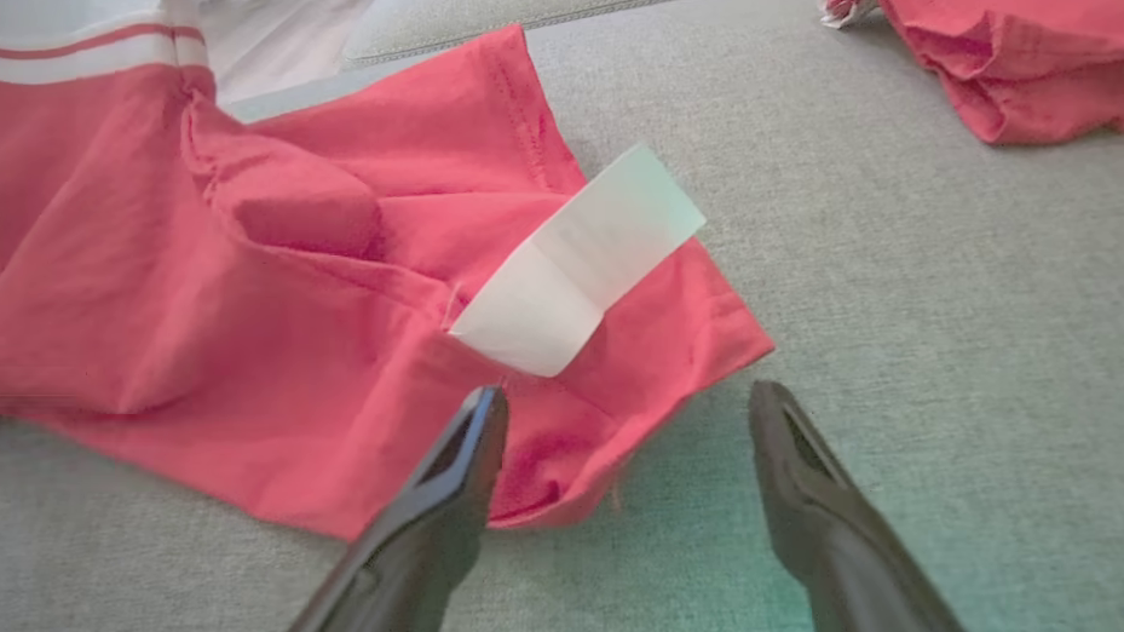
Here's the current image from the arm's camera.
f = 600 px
The white label at (570,273) has a depth from the camera of 14 centimetres.
